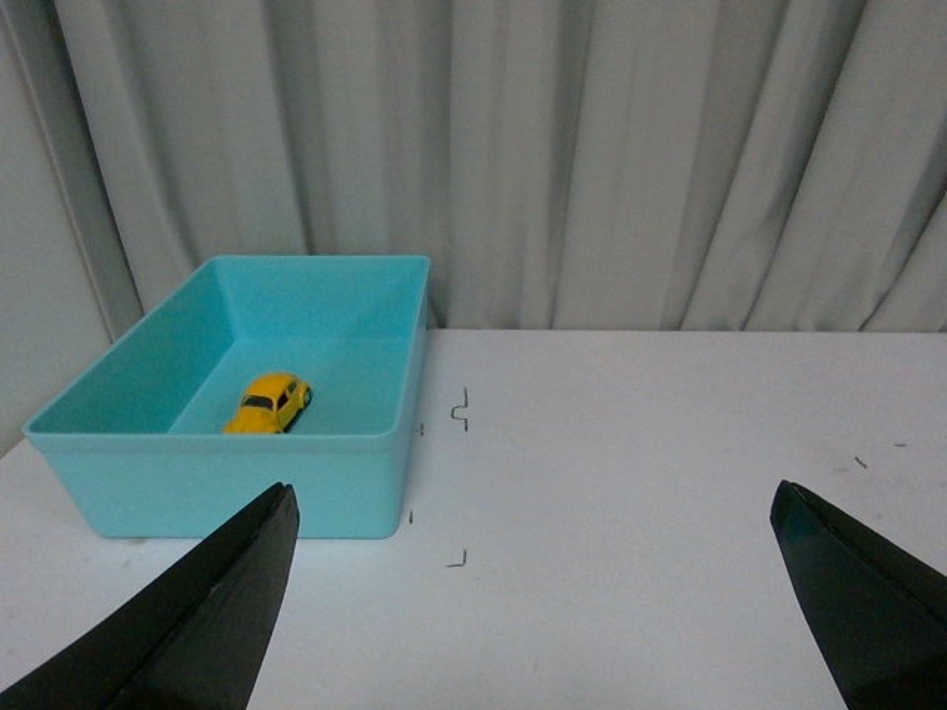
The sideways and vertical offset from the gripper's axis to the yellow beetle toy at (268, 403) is 17.8 centimeters to the left and 20.4 centimeters down.
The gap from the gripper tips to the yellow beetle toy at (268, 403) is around 42.8 centimeters.
